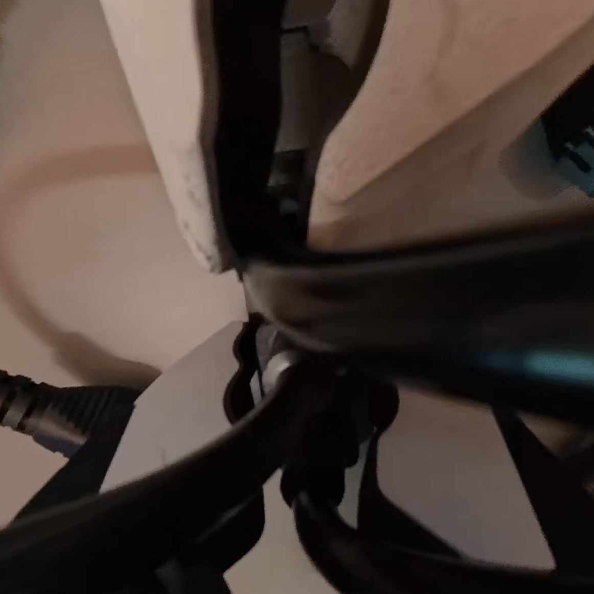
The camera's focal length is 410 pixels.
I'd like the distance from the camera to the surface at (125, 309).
Approx. 16.0 cm.
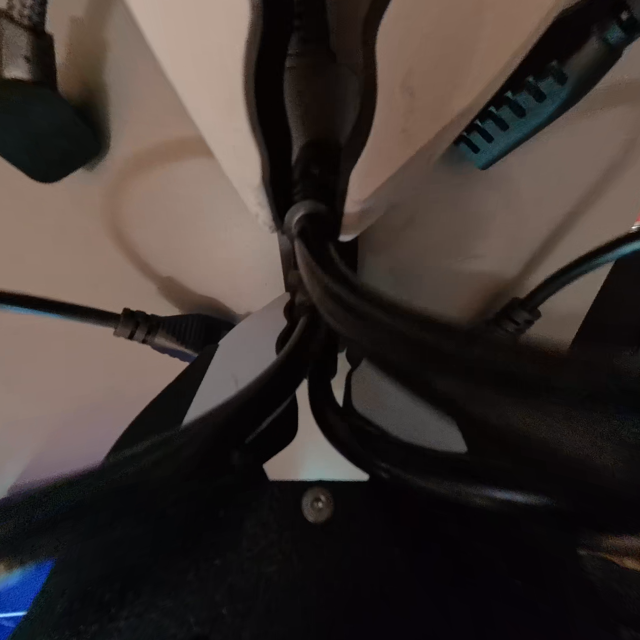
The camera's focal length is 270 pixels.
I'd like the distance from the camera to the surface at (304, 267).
Approx. 6.6 cm.
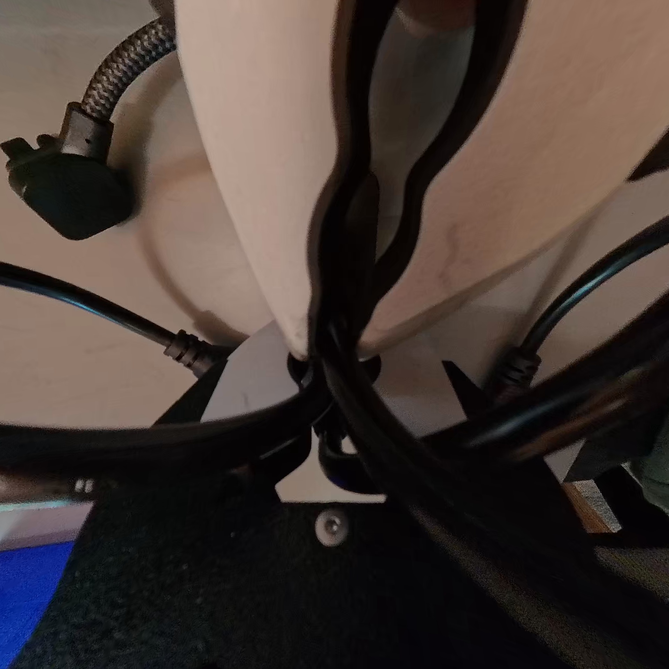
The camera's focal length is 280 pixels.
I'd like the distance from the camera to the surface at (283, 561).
Approx. 4.5 cm.
